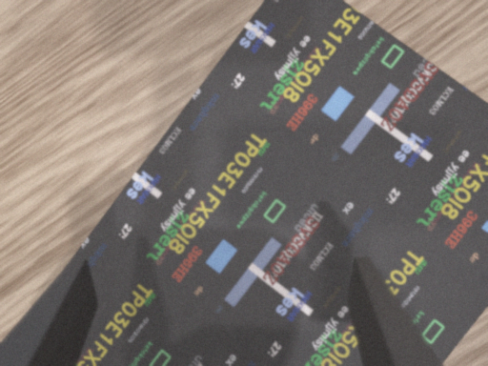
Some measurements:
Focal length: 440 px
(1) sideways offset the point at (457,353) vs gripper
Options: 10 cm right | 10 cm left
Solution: 10 cm right
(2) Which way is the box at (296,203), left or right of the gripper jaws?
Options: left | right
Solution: right
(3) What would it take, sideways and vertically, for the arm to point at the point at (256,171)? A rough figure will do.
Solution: 1 cm right, 1 cm up.
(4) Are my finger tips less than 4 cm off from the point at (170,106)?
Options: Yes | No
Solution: No
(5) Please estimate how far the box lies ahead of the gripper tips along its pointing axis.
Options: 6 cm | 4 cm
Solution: 4 cm
